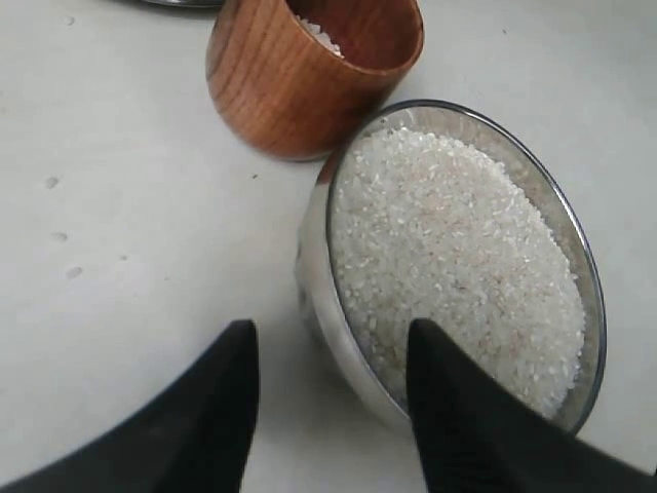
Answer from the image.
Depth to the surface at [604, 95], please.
Roughly 43.5 cm.
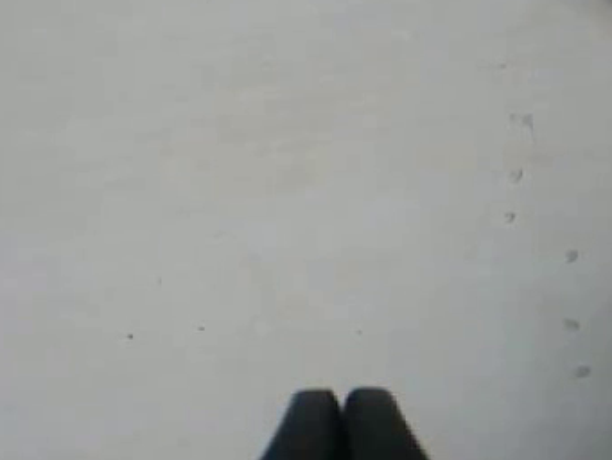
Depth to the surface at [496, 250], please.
Roughly 26.5 cm.
